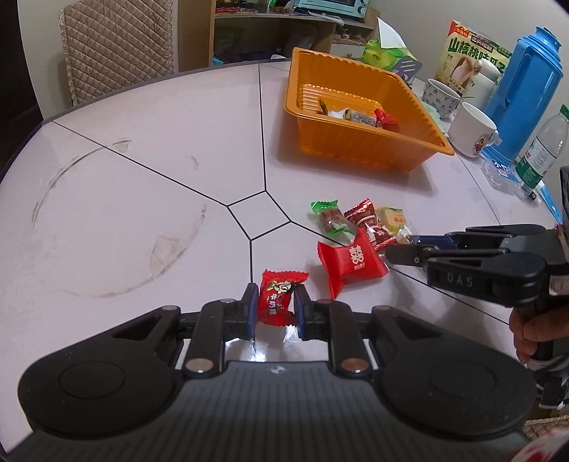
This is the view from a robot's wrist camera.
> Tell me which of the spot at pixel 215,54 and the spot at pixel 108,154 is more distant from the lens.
the spot at pixel 215,54
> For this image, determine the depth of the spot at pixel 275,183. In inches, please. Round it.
about 11 inches
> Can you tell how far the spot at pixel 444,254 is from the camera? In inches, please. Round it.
about 6 inches
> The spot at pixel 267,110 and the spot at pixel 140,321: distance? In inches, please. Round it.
about 14 inches
